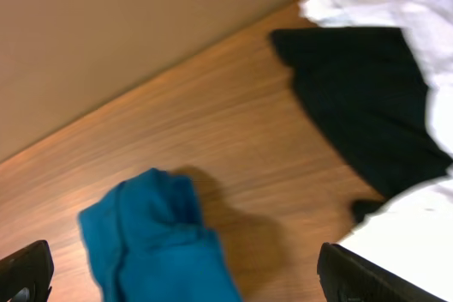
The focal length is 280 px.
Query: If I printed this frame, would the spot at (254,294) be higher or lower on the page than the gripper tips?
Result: The spot at (254,294) is lower in the frame.
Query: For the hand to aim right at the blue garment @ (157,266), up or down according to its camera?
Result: Move down in the image.
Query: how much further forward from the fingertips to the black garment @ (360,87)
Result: 25.5 centimeters ahead.
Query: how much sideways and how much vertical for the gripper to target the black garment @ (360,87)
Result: Slide 19.6 centimeters to the right and 0.8 centimeters up.
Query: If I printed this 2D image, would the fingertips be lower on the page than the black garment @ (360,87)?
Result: Yes.
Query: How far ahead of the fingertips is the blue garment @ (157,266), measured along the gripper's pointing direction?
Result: 15.2 centimeters ahead.
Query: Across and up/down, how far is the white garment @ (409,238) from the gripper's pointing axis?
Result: The sideways and vertical offset from the gripper's axis to the white garment @ (409,238) is 21.1 centimeters to the right and 11.4 centimeters down.
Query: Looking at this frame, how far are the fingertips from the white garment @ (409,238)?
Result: 27.7 centimeters, roughly.
